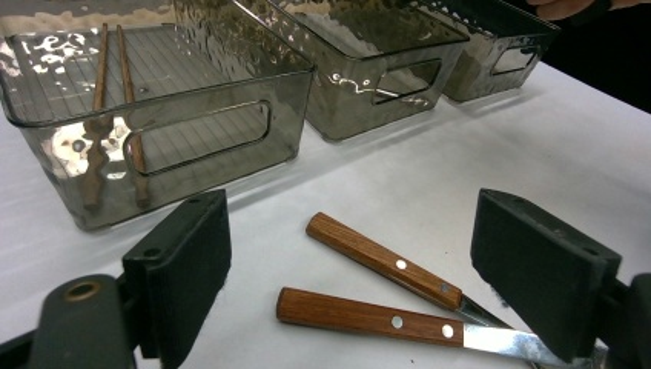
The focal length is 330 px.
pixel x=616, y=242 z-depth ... 0.265 m
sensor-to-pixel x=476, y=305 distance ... 0.190 m
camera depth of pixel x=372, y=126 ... 0.302 m
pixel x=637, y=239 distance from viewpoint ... 0.273 m
